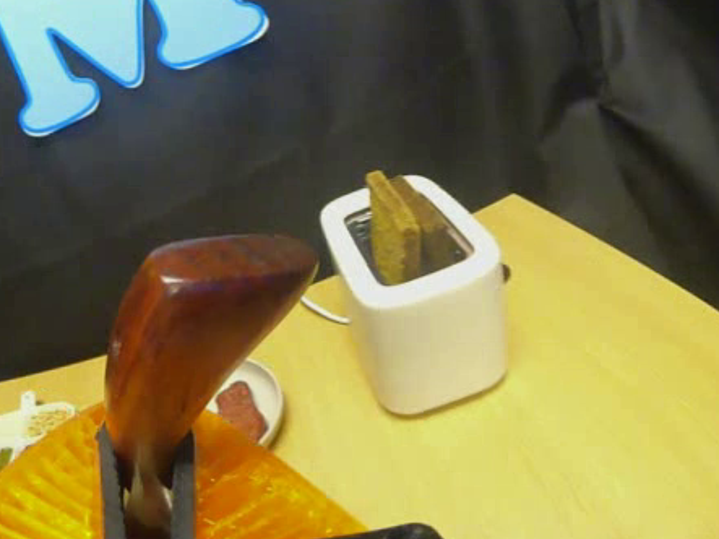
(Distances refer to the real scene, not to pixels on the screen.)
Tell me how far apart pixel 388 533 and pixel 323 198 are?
28.30 inches

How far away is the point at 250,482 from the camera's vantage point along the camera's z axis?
0.103m

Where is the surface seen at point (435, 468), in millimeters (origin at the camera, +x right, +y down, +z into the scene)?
(83, 197, 430)

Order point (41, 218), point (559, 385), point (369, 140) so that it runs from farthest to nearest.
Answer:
point (369, 140) → point (41, 218) → point (559, 385)

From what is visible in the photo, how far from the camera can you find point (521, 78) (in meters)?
0.793

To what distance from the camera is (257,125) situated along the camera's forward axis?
27.14 inches

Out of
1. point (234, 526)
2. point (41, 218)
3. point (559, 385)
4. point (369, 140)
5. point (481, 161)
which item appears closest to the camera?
point (234, 526)

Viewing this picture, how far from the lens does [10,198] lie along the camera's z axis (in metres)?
0.594

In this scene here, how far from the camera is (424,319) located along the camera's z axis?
0.407 metres

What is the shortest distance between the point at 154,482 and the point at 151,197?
0.647 m

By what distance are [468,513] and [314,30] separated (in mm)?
683

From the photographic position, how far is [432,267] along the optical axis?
423mm

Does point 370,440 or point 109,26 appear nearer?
point 370,440

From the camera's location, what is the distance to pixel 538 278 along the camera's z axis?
2.037ft

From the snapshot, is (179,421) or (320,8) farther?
(320,8)

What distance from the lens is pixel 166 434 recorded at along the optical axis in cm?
9.8

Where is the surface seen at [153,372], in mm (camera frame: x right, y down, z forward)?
(-34, 21, 83)

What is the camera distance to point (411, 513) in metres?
0.392

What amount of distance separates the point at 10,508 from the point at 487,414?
0.448m

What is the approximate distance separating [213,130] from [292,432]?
1.503ft

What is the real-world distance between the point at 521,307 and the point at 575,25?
0.557 m

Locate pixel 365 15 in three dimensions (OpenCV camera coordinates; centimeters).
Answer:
(3.7, -41.0, 68.4)

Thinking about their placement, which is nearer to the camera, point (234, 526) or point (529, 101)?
point (234, 526)
